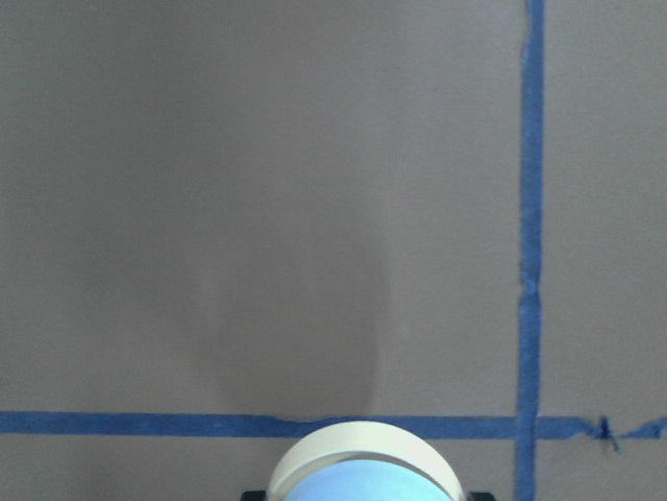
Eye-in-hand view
pixel (360,461) depth:
5.2 inches
less depth (pixel (319,222) vs pixel (370,430)):
pixel (370,430)
depth to pixel (426,18):
8.3 inches
pixel (232,280) observed depth:
8.3 inches
pixel (66,151) depth estimate:
8.4 inches
pixel (550,421) distance to camera:
8.3 inches
